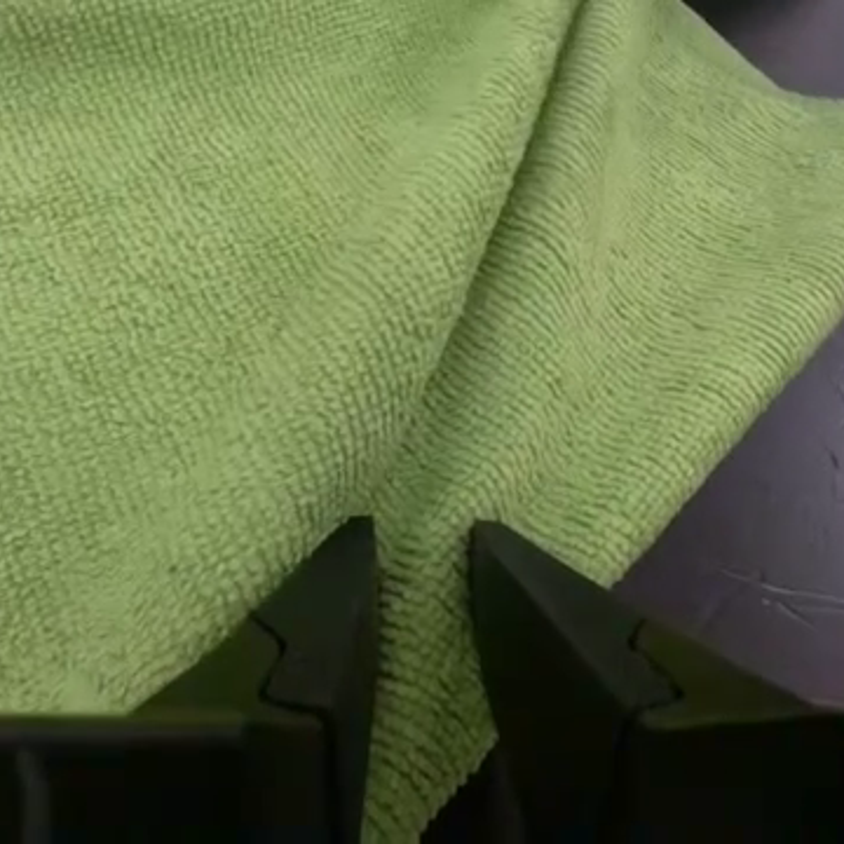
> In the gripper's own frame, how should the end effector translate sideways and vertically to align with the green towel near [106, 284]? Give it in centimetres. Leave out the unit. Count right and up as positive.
[-5.0, 3.5]
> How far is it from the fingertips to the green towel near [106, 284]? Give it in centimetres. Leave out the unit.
6.7
